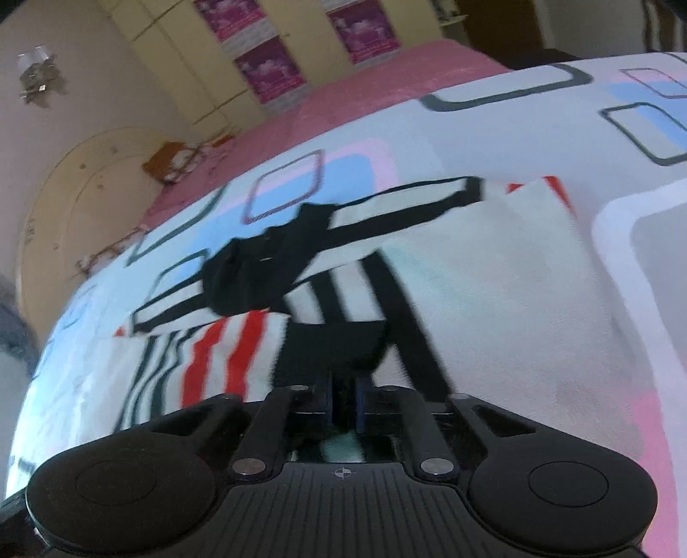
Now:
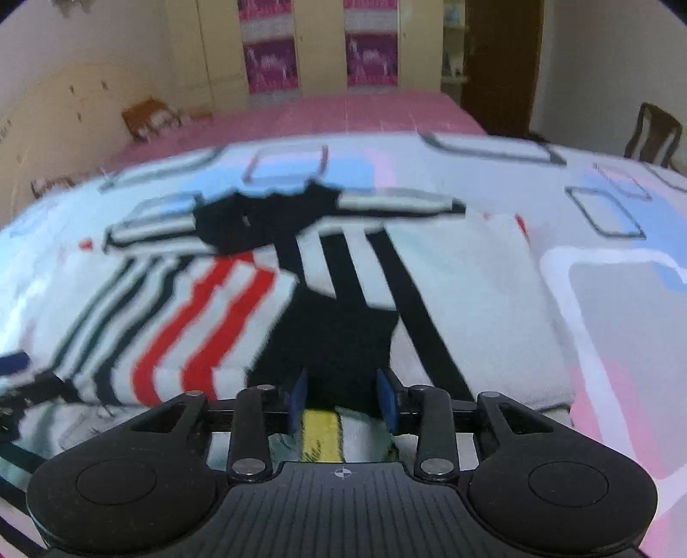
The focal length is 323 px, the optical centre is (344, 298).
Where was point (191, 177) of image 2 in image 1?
[199, 231]
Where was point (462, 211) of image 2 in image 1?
[477, 191]
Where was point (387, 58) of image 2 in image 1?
[379, 22]
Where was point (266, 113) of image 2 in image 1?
[282, 118]
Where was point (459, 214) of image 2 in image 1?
[474, 196]
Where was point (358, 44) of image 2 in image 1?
[345, 20]
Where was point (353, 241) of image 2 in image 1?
[346, 279]
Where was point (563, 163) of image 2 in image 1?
[589, 79]
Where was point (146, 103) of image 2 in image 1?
[164, 149]
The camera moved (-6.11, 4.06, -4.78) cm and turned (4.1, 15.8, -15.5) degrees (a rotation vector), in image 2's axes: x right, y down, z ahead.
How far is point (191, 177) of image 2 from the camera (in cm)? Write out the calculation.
Same point in image 1: (199, 231)
Lens distortion: too large to triangulate
Depth by eye ≈ 40.0 cm
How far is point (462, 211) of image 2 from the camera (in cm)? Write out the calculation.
Same point in image 1: (477, 191)
Lens distortion: too large to triangulate
Depth by eye ≈ 28.4 cm
